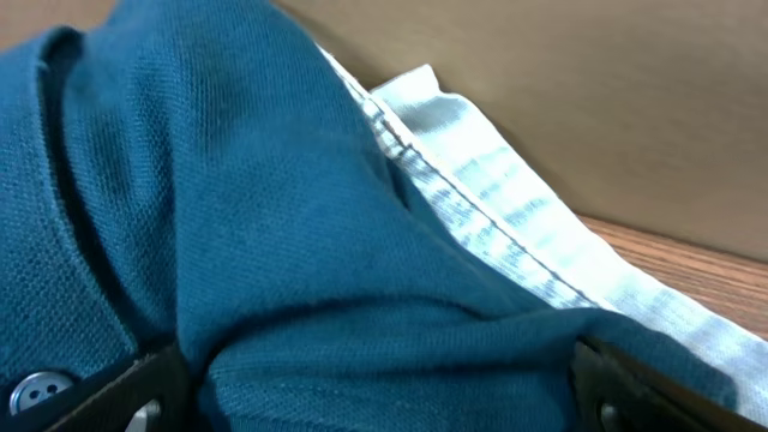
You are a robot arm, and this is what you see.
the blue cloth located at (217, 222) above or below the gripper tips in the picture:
above
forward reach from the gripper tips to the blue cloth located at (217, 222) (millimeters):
8
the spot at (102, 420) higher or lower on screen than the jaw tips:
lower
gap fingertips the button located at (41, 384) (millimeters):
70
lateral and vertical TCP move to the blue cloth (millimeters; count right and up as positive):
[-37, +32]
